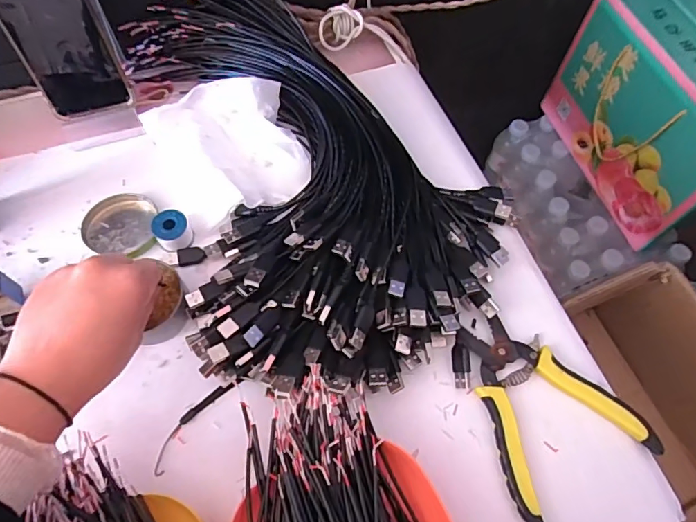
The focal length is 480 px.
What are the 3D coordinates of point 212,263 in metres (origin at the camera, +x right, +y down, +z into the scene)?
(-0.118, 0.002, 0.414)

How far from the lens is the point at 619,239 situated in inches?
30.04

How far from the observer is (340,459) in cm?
30.2

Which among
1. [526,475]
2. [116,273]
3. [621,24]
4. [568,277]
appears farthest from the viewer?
[568,277]

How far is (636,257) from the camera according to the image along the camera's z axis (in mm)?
744

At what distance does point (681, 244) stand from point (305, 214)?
657 millimetres

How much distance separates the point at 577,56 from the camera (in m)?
0.756

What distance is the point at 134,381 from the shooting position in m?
0.368

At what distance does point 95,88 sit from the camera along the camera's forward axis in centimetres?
46.3

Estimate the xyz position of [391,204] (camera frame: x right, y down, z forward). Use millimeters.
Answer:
(37, -48, 409)

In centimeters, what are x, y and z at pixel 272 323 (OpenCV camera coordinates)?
(-5.7, 4.7, 36.1)

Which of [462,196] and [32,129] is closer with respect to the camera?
[462,196]

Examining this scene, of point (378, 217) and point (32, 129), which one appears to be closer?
point (378, 217)

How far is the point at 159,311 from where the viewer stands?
15.09 inches

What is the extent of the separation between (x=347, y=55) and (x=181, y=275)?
304mm

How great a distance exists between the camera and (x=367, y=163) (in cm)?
42.8

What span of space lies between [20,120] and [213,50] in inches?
8.50

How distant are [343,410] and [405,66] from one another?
1.295 feet

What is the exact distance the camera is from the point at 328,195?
41.0 centimetres

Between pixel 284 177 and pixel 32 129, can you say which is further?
pixel 32 129

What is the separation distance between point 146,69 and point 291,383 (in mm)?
389

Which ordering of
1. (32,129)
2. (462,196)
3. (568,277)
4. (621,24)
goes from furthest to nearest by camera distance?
1. (568,277)
2. (621,24)
3. (32,129)
4. (462,196)

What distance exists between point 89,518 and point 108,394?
0.316ft
